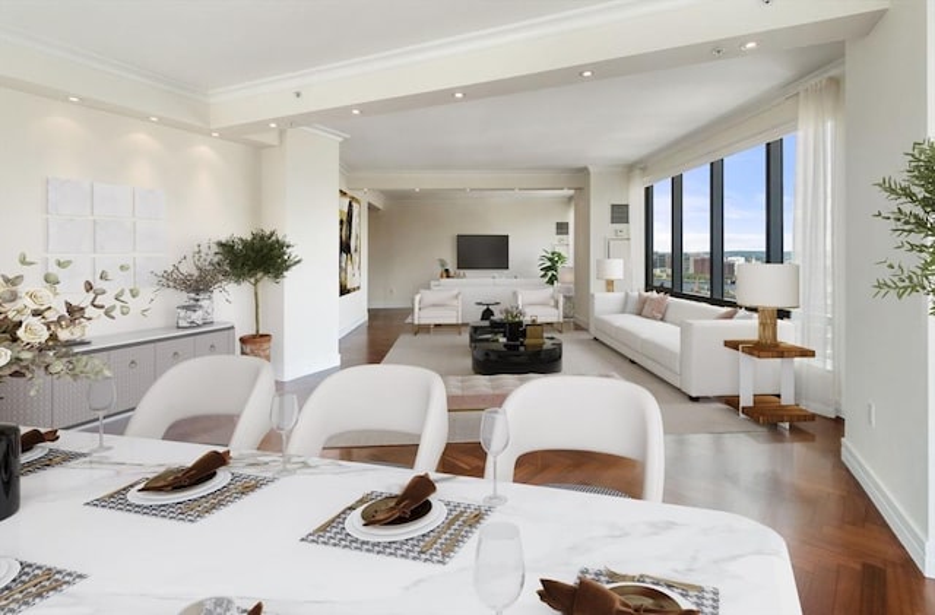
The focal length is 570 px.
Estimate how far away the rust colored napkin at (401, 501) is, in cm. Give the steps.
Edges: (363, 525), (433, 480)
Real span ≈ 17.3 cm
Span in the image = sqrt((433 - 363)^2 + (525 - 480)^2) = 83 px
Depth = focal length * real span / span in the image = 570 * 17.3 / 83 = 118.8 cm
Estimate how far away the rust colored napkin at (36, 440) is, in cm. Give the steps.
Edges: (20, 445), (57, 430)
Real span ≈ 11.6 cm
Span in the image = sqrt((57 - 20)^2 + (445 - 430)^2) = 40 px
Depth = focal length * real span / span in the image = 570 * 11.6 / 40 = 165.3 cm
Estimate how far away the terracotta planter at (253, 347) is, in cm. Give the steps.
Edges: (239, 347), (271, 347)
Real span ≈ 30.9 cm
Span in the image = 271 - 239 = 32 px
Depth = focal length * real span / span in the image = 570 * 30.9 / 32 = 550.4 cm
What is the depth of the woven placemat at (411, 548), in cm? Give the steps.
Edges: (301, 540), (490, 510)
Real span ≈ 35.8 cm
Span in the image = sqrt((490 - 301)^2 + (540 - 510)^2) = 191 px
Depth = focal length * real span / span in the image = 570 * 35.8 / 191 = 106.8 cm
